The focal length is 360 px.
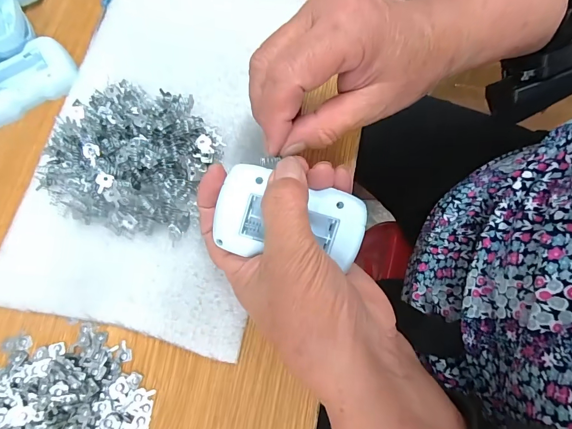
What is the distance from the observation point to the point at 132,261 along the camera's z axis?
0.826 feet

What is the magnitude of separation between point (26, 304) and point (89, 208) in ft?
0.252

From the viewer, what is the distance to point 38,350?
9.45 inches

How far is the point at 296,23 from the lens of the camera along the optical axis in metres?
0.192

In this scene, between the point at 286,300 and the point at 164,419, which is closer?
the point at 286,300

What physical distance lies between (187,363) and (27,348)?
0.366 ft

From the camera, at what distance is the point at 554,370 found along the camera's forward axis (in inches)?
7.55

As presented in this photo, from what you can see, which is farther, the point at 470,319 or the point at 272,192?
the point at 470,319

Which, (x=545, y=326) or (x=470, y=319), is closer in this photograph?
(x=545, y=326)

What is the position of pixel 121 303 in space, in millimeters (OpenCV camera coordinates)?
(-112, 61, 242)

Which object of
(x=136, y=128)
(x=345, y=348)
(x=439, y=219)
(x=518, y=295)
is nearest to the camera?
(x=345, y=348)

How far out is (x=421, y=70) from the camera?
0.203 metres

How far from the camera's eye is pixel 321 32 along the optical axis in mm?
179

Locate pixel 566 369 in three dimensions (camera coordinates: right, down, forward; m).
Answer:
(0.144, 0.080, 0.186)

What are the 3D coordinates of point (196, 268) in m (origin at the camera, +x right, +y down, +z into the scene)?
(-0.063, 0.038, 0.252)

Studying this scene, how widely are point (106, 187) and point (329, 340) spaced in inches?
7.01

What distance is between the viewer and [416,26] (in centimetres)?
19.6

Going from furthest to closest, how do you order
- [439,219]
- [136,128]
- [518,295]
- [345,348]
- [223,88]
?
[439,219]
[223,88]
[136,128]
[518,295]
[345,348]

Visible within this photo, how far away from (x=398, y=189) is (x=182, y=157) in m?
0.390

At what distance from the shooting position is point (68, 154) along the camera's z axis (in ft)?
0.880

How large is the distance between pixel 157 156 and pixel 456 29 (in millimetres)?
203

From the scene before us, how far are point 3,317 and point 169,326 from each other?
126mm

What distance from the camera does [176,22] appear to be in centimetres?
33.2
